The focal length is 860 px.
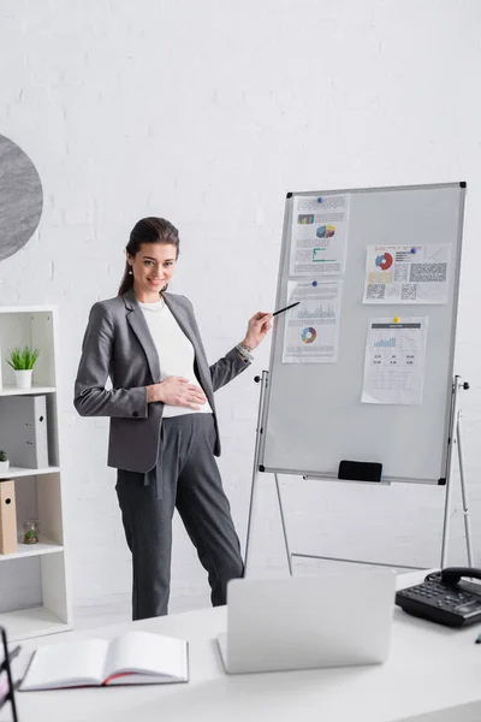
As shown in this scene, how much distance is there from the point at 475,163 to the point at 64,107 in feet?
5.94

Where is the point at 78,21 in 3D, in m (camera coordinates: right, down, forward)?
(-0.63, -1.33, 3.39)

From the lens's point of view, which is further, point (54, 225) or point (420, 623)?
point (54, 225)

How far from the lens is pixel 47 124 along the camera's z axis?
3.38m

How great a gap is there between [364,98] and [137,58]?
3.27 feet

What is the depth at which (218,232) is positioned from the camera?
3.64 meters

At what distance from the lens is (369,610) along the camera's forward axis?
4.62 feet

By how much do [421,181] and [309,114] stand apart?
0.58 metres

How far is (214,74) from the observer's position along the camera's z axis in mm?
3582

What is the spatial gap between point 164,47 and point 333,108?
2.52 feet

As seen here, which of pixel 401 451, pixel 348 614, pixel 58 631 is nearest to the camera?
pixel 348 614

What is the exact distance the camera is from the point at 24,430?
3.30 m

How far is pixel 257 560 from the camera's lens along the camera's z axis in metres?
3.77

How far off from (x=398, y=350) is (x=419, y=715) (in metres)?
1.59

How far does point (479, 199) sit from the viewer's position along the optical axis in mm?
3883

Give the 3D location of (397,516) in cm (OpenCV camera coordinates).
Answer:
(71, 71, 393)

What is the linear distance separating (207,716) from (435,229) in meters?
1.89

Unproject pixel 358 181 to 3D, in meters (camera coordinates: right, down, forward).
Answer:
(0.52, -0.78, 3.77)

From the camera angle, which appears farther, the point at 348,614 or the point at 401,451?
the point at 401,451

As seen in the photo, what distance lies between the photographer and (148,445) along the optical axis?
104 inches

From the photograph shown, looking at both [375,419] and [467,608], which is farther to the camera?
[375,419]

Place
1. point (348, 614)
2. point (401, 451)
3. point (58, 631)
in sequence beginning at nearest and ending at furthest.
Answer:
point (348, 614), point (401, 451), point (58, 631)

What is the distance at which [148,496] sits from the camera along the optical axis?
105 inches
